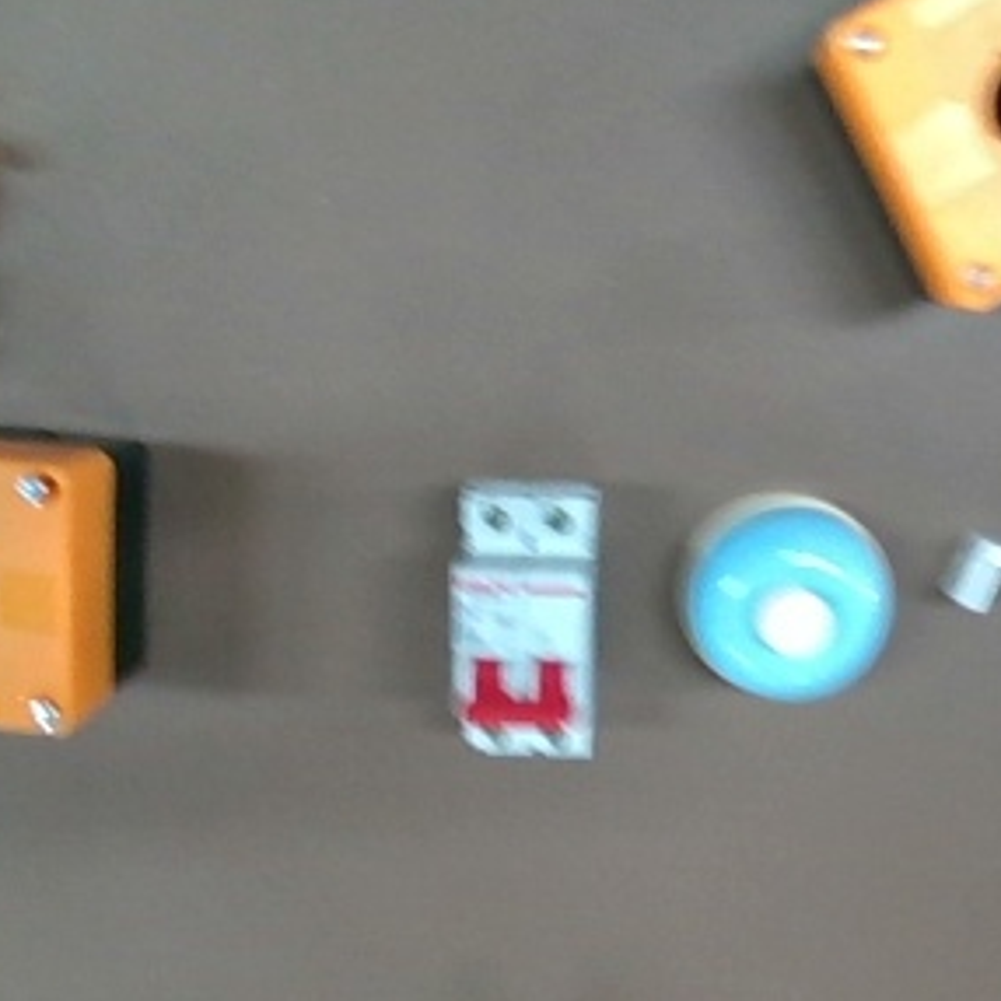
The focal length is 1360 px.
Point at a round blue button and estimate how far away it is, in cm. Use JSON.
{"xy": [785, 582], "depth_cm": 39.3}
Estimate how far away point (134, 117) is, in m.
0.396
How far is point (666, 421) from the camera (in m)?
0.418
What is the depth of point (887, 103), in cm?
33.4
